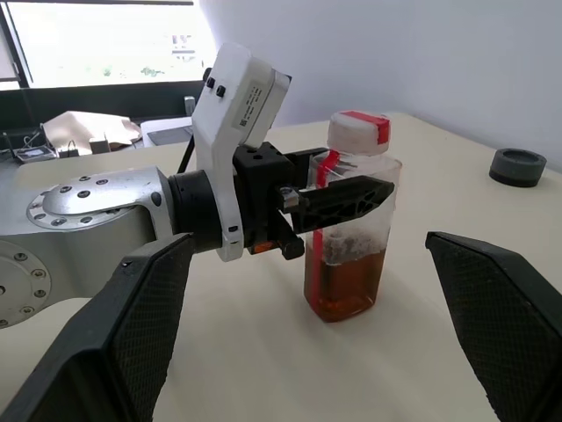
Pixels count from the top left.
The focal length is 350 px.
The distance from the camera to the amber drink at <343, 287> is 256 millimeters.
The distance from the camera to the bottle at <350, 230> is 226 millimeters.
The distance from the camera to pixel <379, 328> is 275 millimeters.
